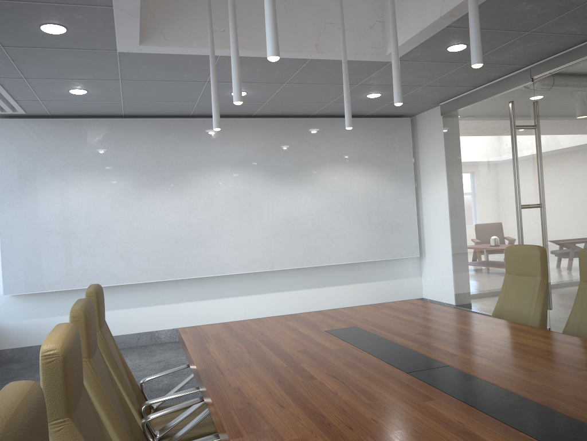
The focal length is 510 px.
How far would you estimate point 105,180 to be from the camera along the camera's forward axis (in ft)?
24.6

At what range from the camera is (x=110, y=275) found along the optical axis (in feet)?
24.6

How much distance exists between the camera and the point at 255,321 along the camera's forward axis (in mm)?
4411

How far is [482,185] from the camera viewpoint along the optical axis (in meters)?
7.47

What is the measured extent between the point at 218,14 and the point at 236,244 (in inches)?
153

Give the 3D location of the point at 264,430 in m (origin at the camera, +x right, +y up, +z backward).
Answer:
(-0.12, -0.85, -2.06)

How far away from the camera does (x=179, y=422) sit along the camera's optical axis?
11.2ft

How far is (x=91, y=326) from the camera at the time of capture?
2.45m

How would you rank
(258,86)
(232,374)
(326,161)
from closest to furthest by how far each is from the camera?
1. (232,374)
2. (258,86)
3. (326,161)

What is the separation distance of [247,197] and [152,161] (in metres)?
1.56

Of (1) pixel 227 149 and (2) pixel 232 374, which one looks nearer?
(2) pixel 232 374

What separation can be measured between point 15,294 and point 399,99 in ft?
19.6

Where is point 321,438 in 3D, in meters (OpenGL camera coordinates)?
(0.11, -0.83, -1.95)

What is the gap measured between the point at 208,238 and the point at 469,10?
5564mm

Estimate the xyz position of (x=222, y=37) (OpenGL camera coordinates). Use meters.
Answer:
(-0.70, 1.81, -5.05)

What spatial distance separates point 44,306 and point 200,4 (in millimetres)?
4955

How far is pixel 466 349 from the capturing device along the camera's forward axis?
306 cm

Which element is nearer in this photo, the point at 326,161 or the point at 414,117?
the point at 326,161

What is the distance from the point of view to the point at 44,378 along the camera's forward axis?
1611 millimetres

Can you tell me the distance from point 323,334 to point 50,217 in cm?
520

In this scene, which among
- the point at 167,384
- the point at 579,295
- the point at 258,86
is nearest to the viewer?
the point at 579,295

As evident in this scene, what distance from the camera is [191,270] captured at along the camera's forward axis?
7.85 m
